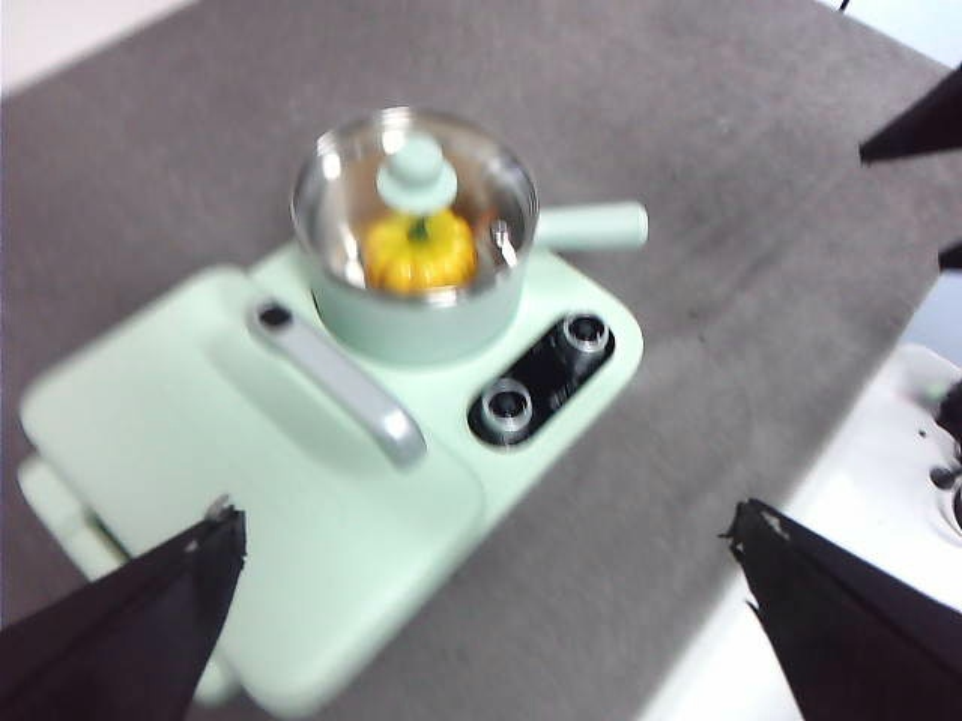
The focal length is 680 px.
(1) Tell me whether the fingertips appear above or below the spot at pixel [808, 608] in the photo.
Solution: The fingertips appear above the spot at pixel [808, 608] in the photo.
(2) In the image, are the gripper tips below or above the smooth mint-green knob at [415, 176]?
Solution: In the image, the gripper tips are below the smooth mint-green knob at [415, 176].
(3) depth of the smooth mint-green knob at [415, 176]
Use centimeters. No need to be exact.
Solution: Maybe 40 cm.
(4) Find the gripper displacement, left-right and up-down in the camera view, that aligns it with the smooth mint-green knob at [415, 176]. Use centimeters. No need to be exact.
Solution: That's 5 cm to the left and 3 cm up.
